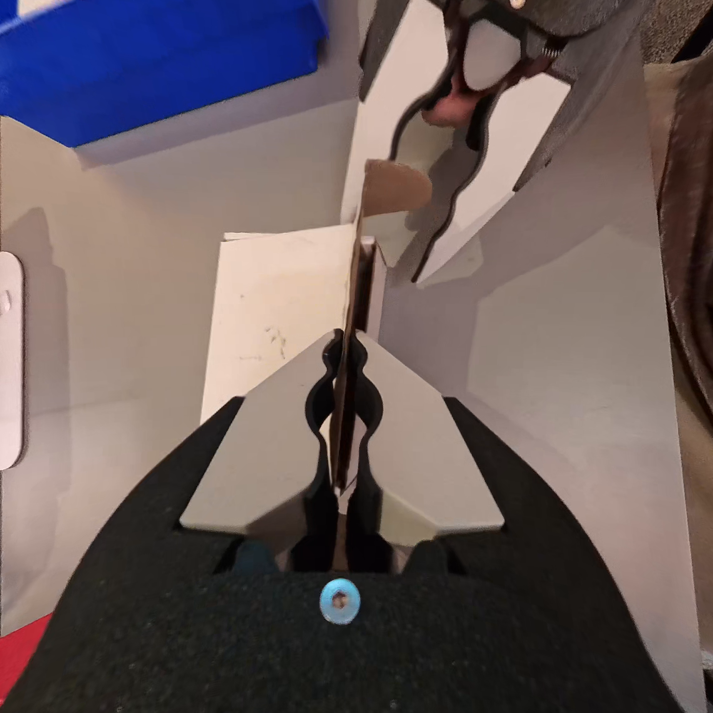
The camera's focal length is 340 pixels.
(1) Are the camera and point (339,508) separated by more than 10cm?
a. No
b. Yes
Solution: b
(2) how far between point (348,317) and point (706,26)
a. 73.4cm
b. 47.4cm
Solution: a
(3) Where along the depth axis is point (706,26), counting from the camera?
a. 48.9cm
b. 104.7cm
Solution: a
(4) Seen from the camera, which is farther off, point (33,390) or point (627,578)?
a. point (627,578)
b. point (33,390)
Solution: b
